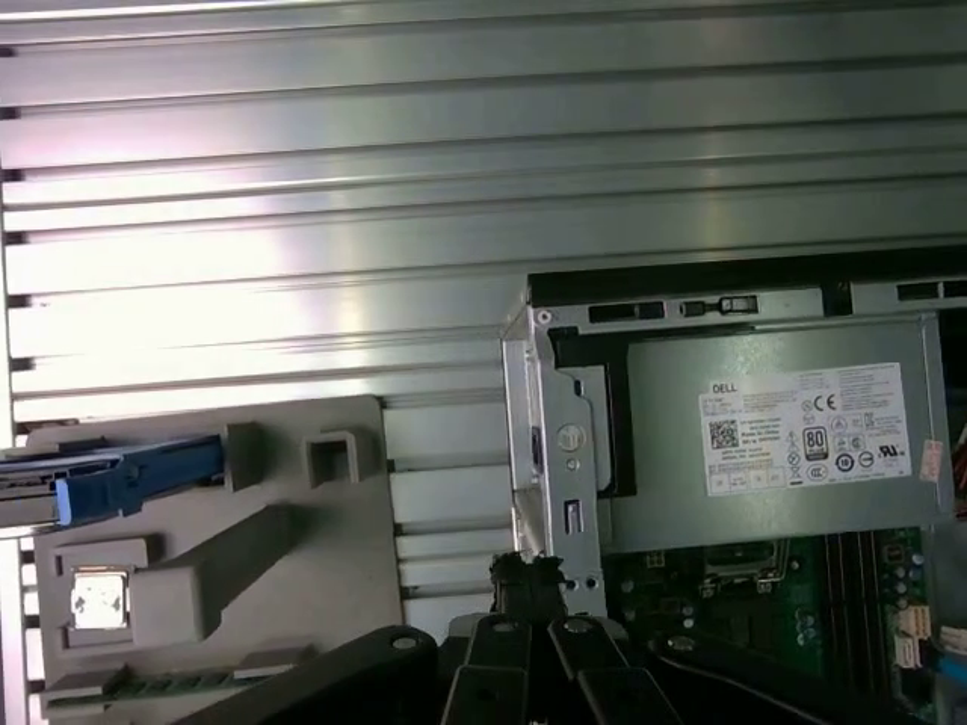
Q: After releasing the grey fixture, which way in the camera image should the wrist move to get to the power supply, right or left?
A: right
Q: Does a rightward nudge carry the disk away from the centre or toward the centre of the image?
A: toward the centre
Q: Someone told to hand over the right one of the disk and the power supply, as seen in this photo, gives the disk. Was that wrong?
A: yes
